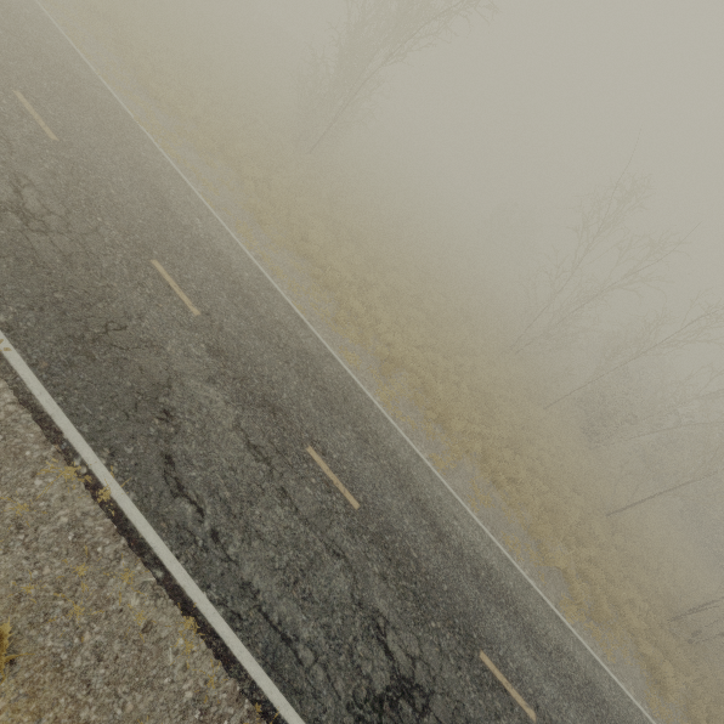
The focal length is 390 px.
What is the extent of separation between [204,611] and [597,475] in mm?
22880

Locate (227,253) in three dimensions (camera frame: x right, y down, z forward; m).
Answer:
(-4.05, -3.29, 11.57)

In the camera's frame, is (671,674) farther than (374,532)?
Yes

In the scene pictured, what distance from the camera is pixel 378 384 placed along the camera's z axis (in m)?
13.0

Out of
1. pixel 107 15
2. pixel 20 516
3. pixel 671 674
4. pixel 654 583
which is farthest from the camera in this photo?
pixel 654 583

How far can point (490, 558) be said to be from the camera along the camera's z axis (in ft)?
36.4

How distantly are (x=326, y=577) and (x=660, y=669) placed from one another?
13.6m

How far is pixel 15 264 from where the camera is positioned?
697 centimetres

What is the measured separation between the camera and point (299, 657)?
6282 mm

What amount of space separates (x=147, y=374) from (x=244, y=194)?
1028 cm

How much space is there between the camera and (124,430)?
21.5 feet

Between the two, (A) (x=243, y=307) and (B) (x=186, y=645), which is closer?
(B) (x=186, y=645)

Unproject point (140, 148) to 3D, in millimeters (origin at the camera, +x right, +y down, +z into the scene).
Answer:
(-6912, -6653, 11837)

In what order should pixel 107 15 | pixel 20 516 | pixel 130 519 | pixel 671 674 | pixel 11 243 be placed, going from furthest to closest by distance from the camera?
pixel 107 15
pixel 671 674
pixel 11 243
pixel 130 519
pixel 20 516

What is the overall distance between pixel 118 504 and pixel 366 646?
495 cm

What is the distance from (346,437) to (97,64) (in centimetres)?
1603

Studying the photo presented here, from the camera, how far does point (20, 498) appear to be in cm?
528

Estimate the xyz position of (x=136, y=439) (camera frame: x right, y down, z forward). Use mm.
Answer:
(-3863, 1317, 6587)

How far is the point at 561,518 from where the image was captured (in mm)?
16322

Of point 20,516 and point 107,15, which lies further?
point 107,15

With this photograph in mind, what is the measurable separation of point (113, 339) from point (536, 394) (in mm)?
21744

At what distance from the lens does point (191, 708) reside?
520cm

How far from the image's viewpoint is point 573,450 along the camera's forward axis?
22.2 meters
